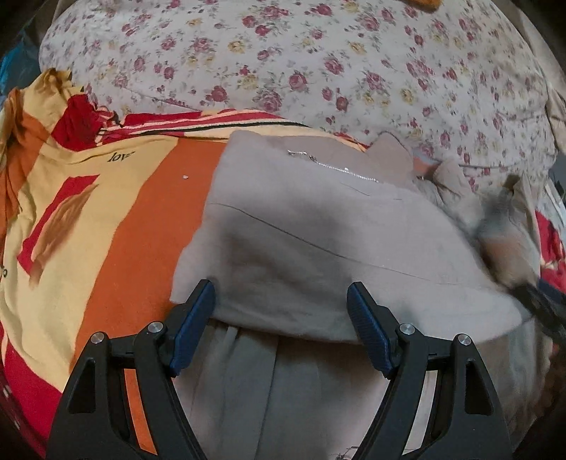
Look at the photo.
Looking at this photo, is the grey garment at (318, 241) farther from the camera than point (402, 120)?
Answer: No.
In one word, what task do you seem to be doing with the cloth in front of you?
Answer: Folding
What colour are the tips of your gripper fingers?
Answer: The tips of my gripper fingers are blue.
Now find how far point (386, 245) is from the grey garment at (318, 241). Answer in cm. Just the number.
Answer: 5.7
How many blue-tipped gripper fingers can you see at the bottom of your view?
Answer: There are two blue-tipped gripper fingers.
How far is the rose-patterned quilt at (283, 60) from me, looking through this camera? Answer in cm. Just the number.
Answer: 23.1
